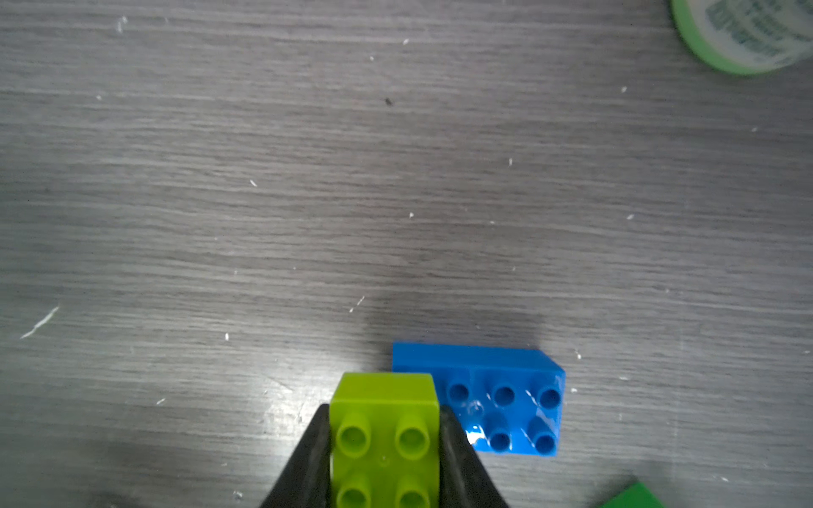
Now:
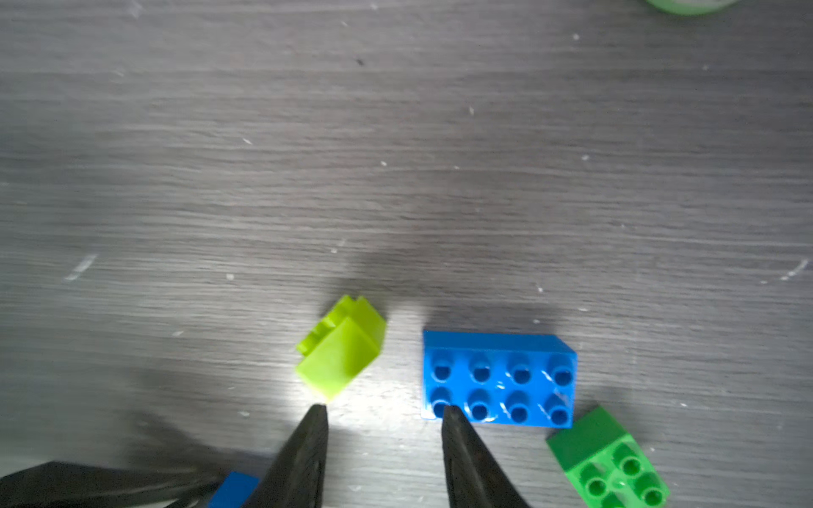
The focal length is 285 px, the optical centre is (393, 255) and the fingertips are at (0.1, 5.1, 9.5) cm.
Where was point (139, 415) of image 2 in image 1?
[108, 497]
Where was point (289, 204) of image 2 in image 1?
[300, 256]
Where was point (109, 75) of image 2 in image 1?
[84, 99]
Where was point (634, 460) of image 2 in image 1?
out of view
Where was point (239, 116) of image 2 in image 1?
[243, 154]
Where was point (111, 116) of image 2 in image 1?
[85, 146]
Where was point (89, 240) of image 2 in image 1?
[52, 290]
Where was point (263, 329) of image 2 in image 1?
[264, 398]
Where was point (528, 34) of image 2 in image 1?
[574, 83]
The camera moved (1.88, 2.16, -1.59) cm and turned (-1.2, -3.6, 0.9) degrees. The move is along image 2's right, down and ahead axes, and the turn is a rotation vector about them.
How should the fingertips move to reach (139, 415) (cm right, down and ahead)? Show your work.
In image 1: (108, 497)
Lens distortion: small
With the camera's turn undone = (108, 497) rotated by (1.2, 3.6, -0.9) degrees = (149, 478)
Disparity in y = 478 - 415 = 63 px
Pixels from centre = 478 - 255 = 223 px
Depth = (focal length × move down - pixels from centre × move ahead) / disparity = (285 × 2.16 - 223 × (-1.59)) / 63 = (615.6 - (-354.57)) / 63 = 970.17 / 63 = 15.4 cm
Right of the camera ≈ -13.7 cm
Down from the camera ≈ 8.1 cm
Offset = (right, down, depth) - fingertips = (-13.7, 8.1, 15.4) - (0.1, 5.1, 9.5) = (-13.8, 3.0, 5.9) cm
Between the fingers? no
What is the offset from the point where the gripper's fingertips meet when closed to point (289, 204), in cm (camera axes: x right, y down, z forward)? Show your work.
In image 1: (300, 256)
Lens distortion: small
With the camera's turn undone = (300, 256) rotated by (1.2, 3.6, -0.9) degrees = (319, 251)
Disparity in y = 251 - 204 = 47 px
Pixels from centre = 251 - 255 = -4 px
Depth = (focal length × move down - pixels from centre × move ahead) / disparity = (285 × 2.16 - (-4) × (-1.59)) / 47 = (615.6 - 6.36) / 47 = 609.24 / 47 = 13.0 cm
Right of the camera = (x - centre x) × depth / focal length = (289 - 393) × 13.0 / 285 = -4.7 cm
Down from the camera = (y - centre y) × depth / focal length = (204 - 255) × 13.0 / 285 = -2.3 cm
Offset = (right, down, depth) - fingertips = (-4.7, -2.3, 13.0) - (0.1, 5.1, 9.5) = (-4.8, -7.4, 3.5) cm
Between the fingers? no
